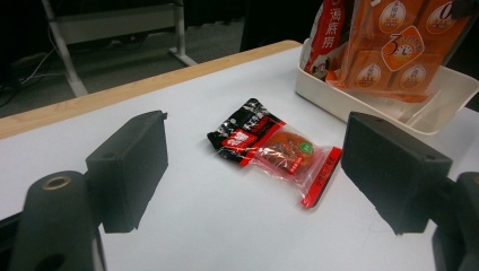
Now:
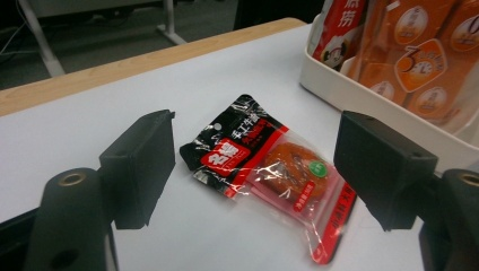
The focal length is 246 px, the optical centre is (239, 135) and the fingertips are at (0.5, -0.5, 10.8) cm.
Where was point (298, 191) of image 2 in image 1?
[292, 162]
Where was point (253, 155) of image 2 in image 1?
[259, 139]
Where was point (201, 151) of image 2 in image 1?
[222, 137]
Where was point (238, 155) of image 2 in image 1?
[249, 139]
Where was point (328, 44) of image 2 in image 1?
[315, 61]
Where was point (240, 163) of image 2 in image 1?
[249, 144]
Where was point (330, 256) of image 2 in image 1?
[315, 201]
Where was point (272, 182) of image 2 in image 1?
[273, 157]
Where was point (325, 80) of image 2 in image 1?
[315, 88]
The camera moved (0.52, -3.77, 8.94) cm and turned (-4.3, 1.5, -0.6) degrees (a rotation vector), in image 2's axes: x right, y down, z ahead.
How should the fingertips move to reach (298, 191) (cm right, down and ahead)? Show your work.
In image 1: (292, 162)
Lens distortion: small
Corrected for the turn = (292, 162) rotated by (4.3, -1.5, 0.6) degrees = (285, 144)
Parallax in y = 144 - 191 = -47 px
Pixels from centre = 144 - 135 = 9 px
Depth = (focal length · move down - pixels from centre · move ahead) / parallax = (246 · (-3.77) - 9 · 8.94) / (-47) = (-927.42 - 80.46) / (-47) = -1007.88 / (-47) = 21.4 cm
Right of the camera = (x - centre x) · depth / focal length = (298 - 239) · 21.4 / 246 = 5.1 cm
Down from the camera = (y - centre y) · depth / focal length = (191 - 135) · 21.4 / 246 = 4.9 cm
From the fingertips = (right, down, depth) - fingertips = (5.1, 4.9, 21.4) - (0.5, -0.5, 10.8) = (4.6, 5.4, 10.6) cm
Is that point where the fingertips would close? no
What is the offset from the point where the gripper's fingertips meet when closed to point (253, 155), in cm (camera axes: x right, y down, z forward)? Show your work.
In image 1: (259, 139)
Lens distortion: small
Corrected for the turn = (259, 139) rotated by (4.3, -1.5, 0.6) degrees = (253, 121)
Parallax in y = 121 - 155 = -34 px
Pixels from centre = 121 - 135 = -14 px
Depth = (focal length · move down - pixels from centre · move ahead) / parallax = (246 · (-3.77) - (-14) · 8.94) / (-34) = (-927.42 - (-125.16)) / (-34) = -802.26 / (-34) = 23.6 cm
Right of the camera = (x - centre x) · depth / focal length = (253 - 239) · 23.6 / 246 = 1.3 cm
Down from the camera = (y - centre y) · depth / focal length = (155 - 135) · 23.6 / 246 = 1.9 cm
From the fingertips = (right, down, depth) - fingertips = (1.3, 1.9, 23.6) - (0.5, -0.5, 10.8) = (0.8, 2.4, 12.8) cm
Is that point where the fingertips would close? no
